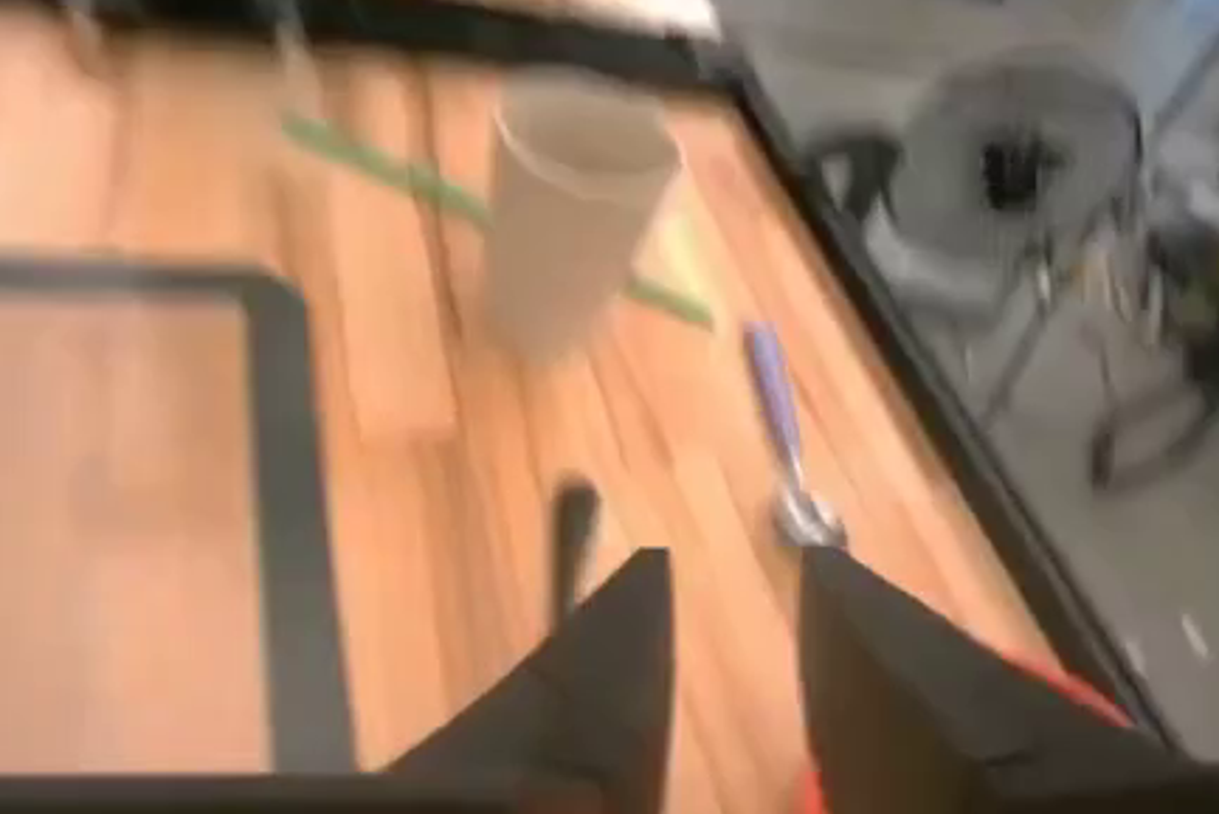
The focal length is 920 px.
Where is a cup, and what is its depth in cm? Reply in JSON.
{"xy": [578, 207], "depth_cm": 36.8}
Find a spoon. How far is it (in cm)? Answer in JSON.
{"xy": [786, 437], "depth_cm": 45.3}
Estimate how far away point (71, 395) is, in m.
0.347
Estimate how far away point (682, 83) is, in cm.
65.2
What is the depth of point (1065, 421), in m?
2.045
